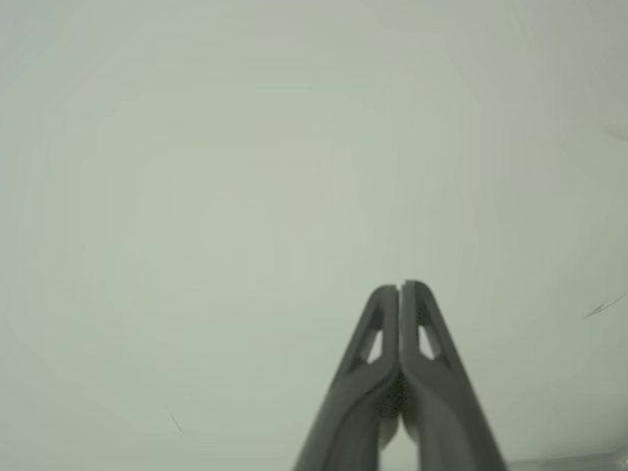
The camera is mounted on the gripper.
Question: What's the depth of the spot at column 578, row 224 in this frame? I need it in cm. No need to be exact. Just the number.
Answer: 59

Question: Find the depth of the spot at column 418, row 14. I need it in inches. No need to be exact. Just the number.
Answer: 19

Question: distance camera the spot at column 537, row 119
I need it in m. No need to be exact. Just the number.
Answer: 0.53

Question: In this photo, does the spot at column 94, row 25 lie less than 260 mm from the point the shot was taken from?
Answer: Nope

